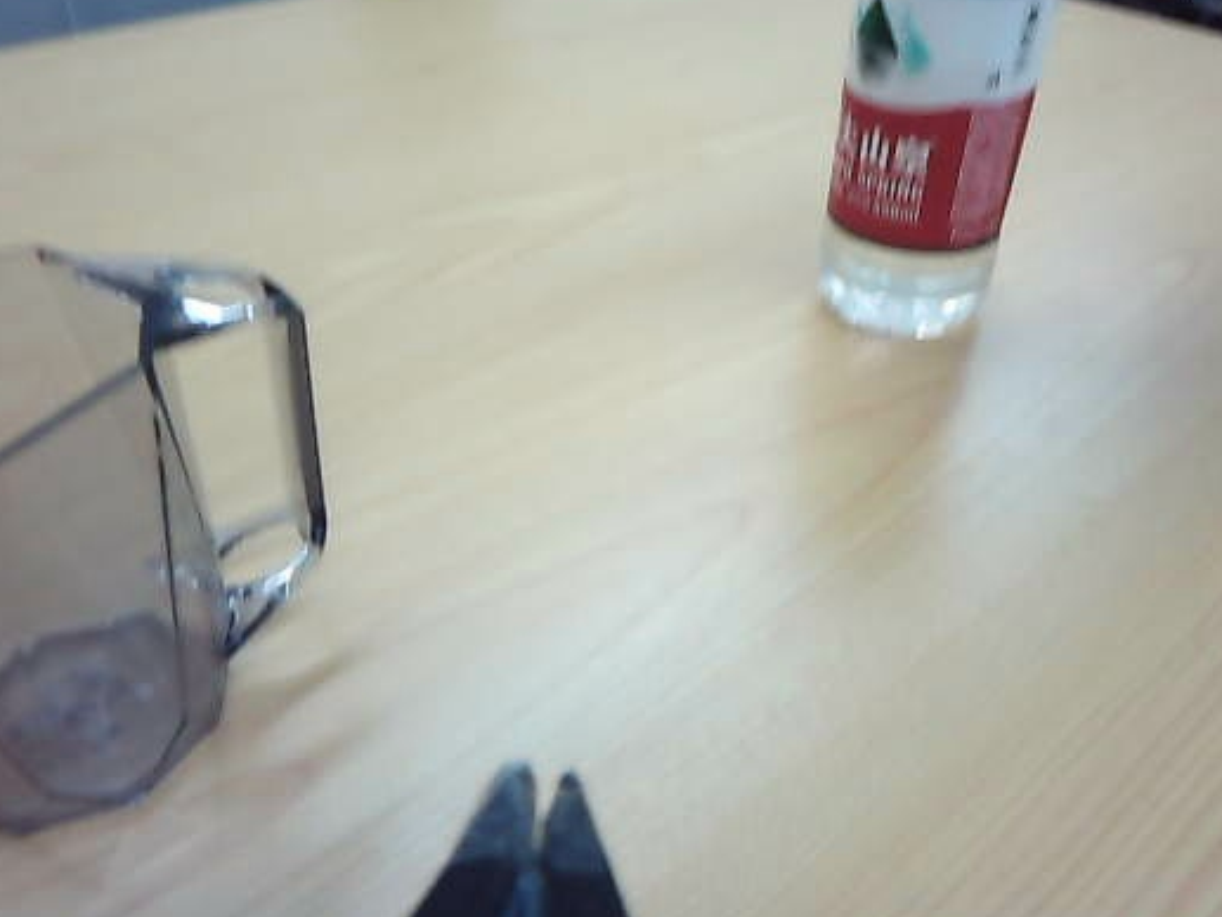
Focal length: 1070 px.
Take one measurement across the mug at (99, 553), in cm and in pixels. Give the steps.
Real span ≈ 11.5 cm
Edges: (99, 258), (99, 811)
Span in pixels = 811 − 258 = 553 px
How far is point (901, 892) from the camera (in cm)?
21.8
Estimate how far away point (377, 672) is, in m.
0.263
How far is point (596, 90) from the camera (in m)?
0.600
